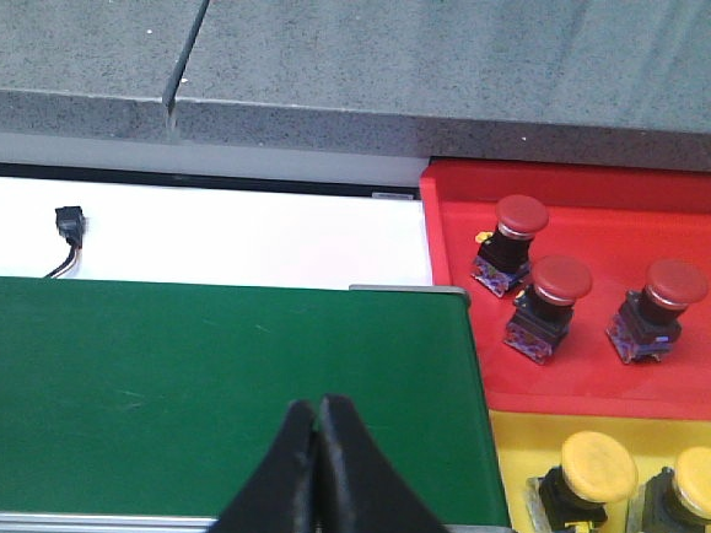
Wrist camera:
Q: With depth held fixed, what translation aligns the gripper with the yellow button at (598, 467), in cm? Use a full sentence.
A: To line the gripper up with the yellow button at (598, 467), it should move 13.8 cm to the right and 12.4 cm down.
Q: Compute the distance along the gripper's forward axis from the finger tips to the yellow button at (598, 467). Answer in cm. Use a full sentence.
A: The yellow button at (598, 467) lies ahead of the gripper tips, along the gripper axis, by 15.7 cm.
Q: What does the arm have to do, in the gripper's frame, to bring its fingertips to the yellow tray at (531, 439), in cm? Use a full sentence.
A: The TCP reaches the yellow tray at (531, 439) after a tool-frame translation of 13.3 cm to the right, 16.0 cm down and 23.2 cm forward.
